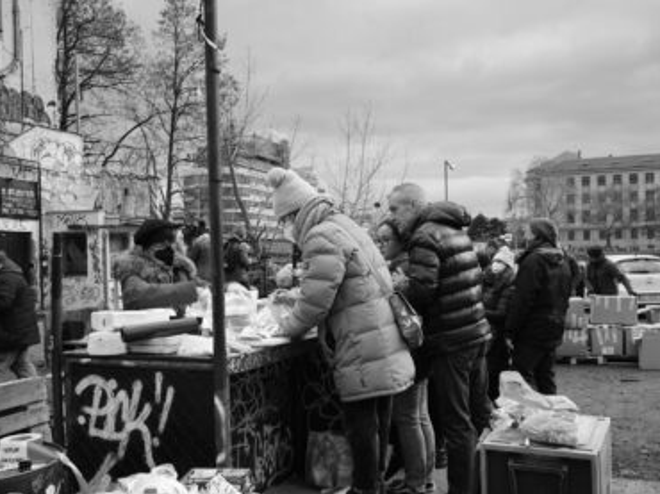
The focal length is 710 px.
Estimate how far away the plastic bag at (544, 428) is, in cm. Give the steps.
Edges: (518, 425), (578, 430)
Real size ≈ 26.5 cm
Size in pixels = √((578 − 518)² + (430 − 425)²) = 60 px
Depth = focal length × real size / size in pixels = 710 × 26.5 / 60 = 313.6 cm
